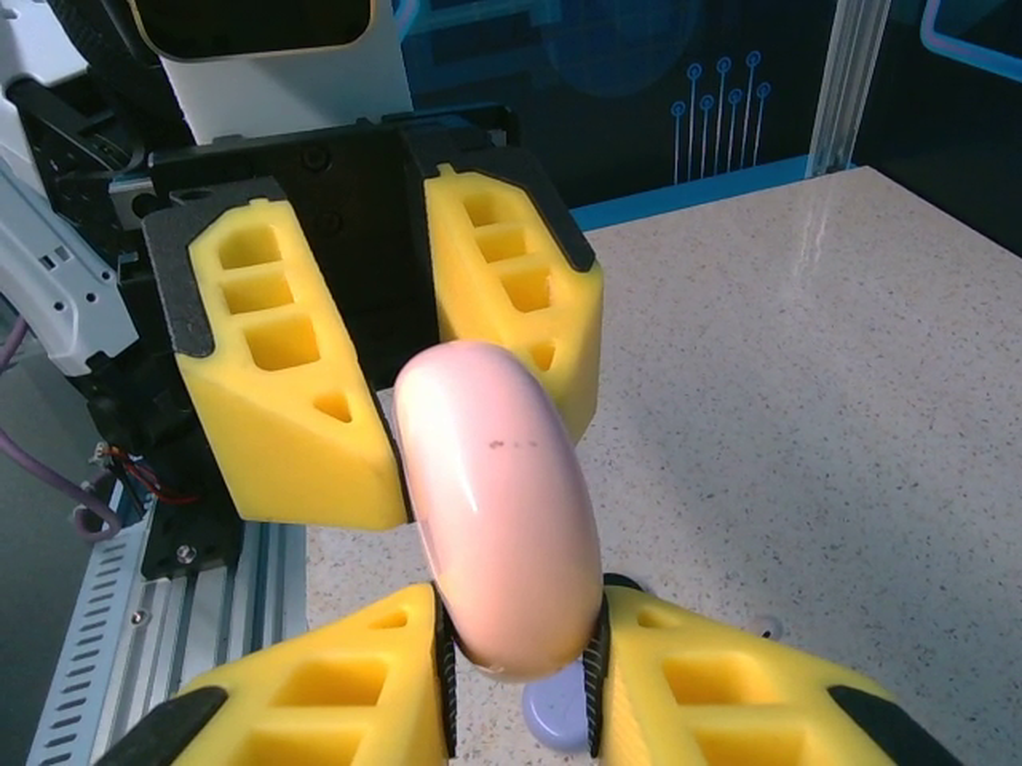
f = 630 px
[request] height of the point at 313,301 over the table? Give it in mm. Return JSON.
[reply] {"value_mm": 327}
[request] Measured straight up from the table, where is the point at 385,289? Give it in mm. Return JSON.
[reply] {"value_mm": 297}
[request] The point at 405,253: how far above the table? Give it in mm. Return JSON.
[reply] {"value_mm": 305}
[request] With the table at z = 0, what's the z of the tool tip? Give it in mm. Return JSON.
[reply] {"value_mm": 294}
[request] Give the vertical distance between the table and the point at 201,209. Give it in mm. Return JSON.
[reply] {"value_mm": 335}
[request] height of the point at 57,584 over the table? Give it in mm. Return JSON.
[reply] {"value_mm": 0}
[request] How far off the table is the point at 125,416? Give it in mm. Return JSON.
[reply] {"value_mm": 114}
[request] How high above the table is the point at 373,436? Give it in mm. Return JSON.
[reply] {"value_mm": 319}
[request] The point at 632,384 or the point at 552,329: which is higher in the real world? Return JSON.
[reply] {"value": "point at 552,329"}
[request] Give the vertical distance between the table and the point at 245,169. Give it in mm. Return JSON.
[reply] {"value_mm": 333}
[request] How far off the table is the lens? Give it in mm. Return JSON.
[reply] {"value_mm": 382}
